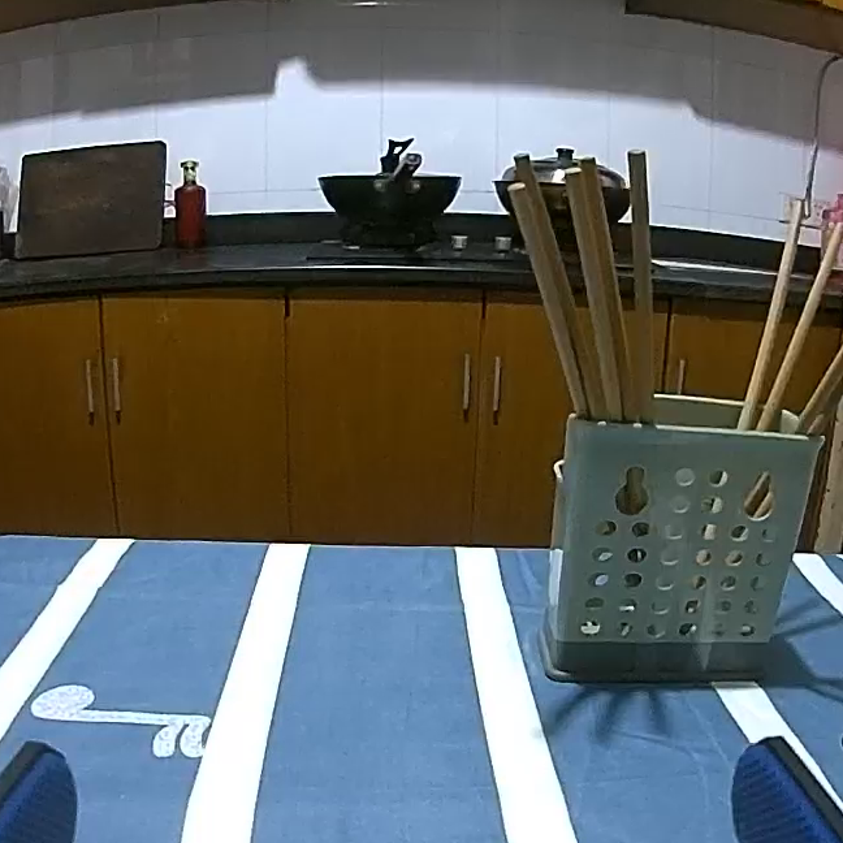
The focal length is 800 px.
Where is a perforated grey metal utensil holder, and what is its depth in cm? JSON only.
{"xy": [673, 518], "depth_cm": 38.8}
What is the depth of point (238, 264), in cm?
156.6
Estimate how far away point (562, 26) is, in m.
1.805
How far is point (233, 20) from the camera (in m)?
1.783
